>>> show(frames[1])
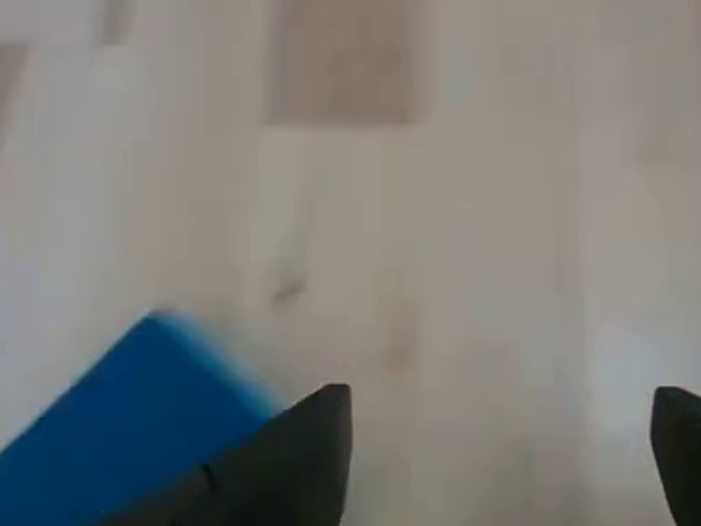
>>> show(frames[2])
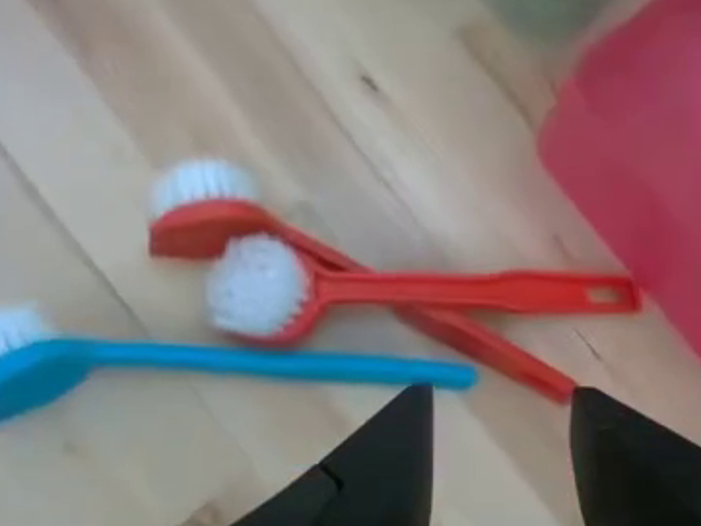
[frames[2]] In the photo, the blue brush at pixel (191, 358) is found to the left of the gripper.
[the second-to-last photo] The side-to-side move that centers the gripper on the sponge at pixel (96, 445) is 10 centimetres left.
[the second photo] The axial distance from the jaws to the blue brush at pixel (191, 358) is 14 centimetres.
